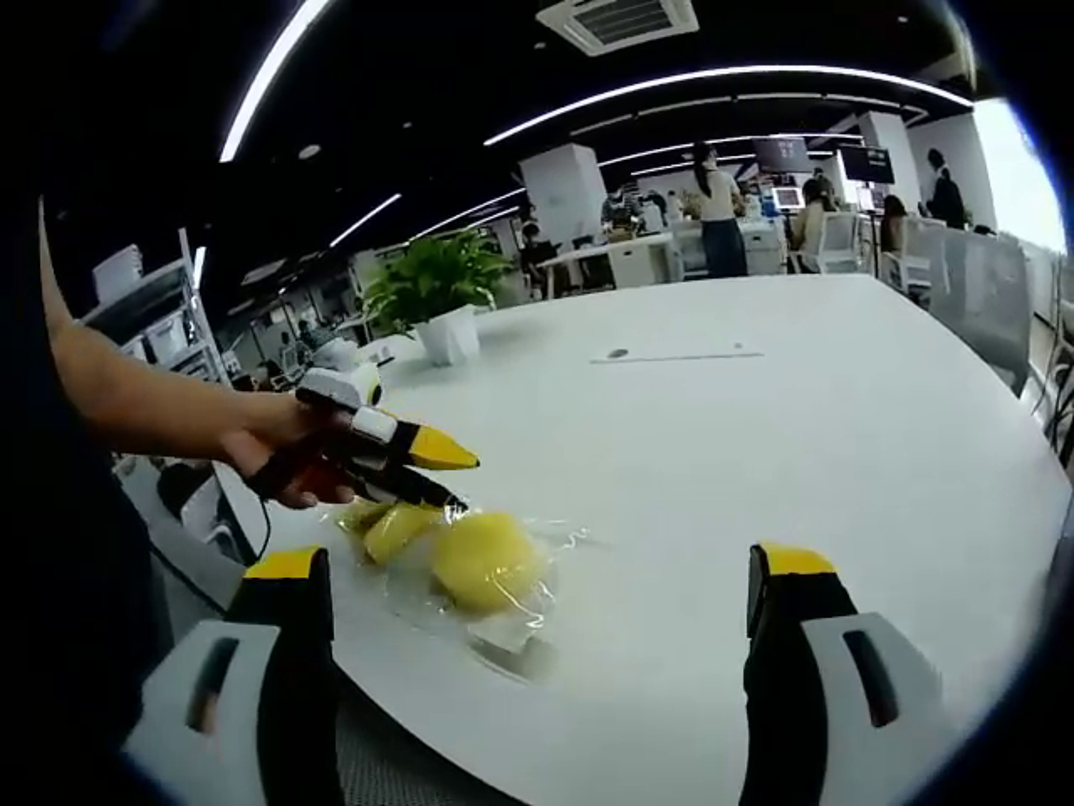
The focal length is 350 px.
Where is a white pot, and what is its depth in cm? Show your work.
Position in the image: (448, 336)
Opposite edges: (426, 349), (475, 328)
Span in the image = √((475 − 426)² + (349 − 328)²) = 53 px
Physical span ≈ 13.7 cm
Depth = focal length × physical span ÷ span in the image = 350 × 13.7 ÷ 53 = 90.5 cm
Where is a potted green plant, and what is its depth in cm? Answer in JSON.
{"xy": [430, 289], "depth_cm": 76.4}
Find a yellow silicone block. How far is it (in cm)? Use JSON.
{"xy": [487, 561], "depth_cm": 23.0}
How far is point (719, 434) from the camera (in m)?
0.340
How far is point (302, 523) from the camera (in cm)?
39.8
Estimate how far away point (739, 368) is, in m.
0.444
